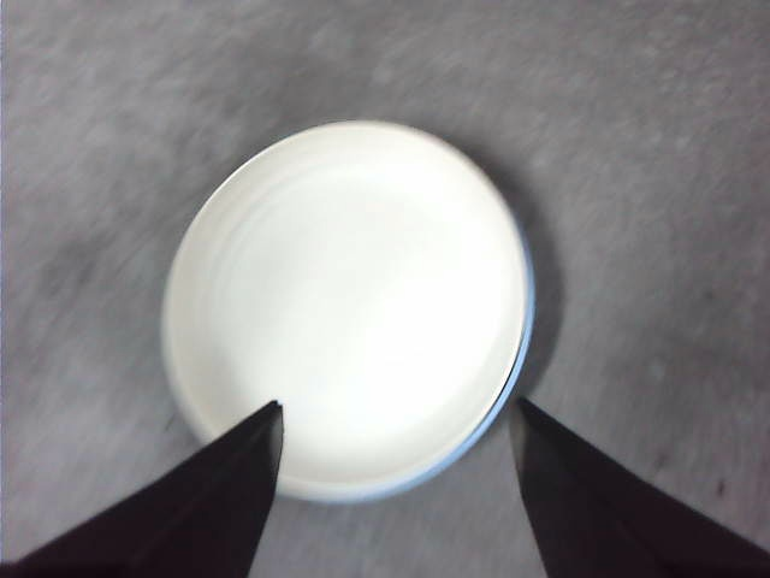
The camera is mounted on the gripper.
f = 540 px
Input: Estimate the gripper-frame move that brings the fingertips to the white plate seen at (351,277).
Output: 2.6 cm to the left / 3.7 cm down / 19.3 cm forward.
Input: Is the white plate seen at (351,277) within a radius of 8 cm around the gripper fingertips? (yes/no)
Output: No.
